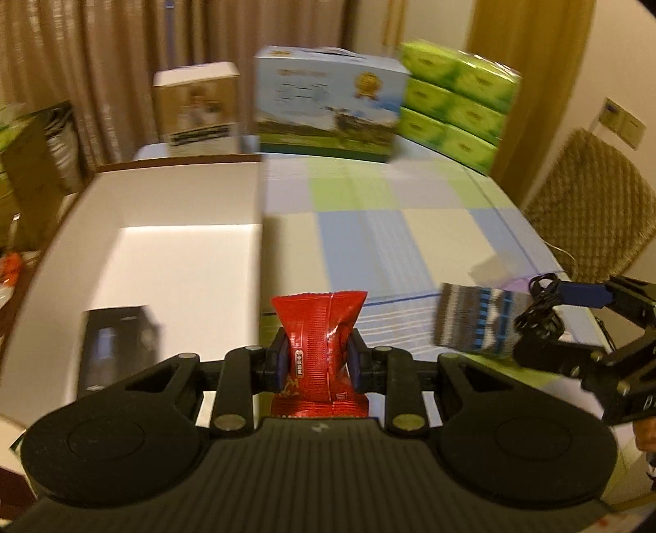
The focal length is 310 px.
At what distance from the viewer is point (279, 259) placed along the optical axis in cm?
40.2

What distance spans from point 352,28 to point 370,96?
38.03 inches

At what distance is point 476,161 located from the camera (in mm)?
612

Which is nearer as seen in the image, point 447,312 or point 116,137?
point 447,312

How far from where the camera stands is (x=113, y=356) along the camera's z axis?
23.4cm

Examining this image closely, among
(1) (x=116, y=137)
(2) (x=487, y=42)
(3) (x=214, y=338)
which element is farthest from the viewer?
(1) (x=116, y=137)

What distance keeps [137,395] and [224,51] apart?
1416mm

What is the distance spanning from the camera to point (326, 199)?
1.633 feet

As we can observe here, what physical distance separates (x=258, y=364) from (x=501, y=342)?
1.024 ft

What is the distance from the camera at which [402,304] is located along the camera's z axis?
37.3 centimetres

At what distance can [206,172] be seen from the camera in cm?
36.3

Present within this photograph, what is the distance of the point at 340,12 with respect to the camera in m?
1.024

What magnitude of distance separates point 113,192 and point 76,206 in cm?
8.0

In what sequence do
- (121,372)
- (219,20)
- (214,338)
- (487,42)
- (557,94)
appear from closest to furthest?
(121,372) < (214,338) < (487,42) < (557,94) < (219,20)

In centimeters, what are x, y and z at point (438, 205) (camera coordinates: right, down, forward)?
(21.4, -9.9, 52.2)

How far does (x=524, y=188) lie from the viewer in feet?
3.061

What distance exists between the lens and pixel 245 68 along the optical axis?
1154 millimetres

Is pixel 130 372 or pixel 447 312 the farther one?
pixel 447 312

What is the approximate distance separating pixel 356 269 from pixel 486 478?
0.367 metres

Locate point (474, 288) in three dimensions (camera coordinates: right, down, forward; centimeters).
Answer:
(19.6, 3.7, 35.3)

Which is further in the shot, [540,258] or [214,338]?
[540,258]

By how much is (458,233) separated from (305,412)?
1.461 ft

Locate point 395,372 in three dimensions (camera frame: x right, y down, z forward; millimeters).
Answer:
(23, 35, 88)
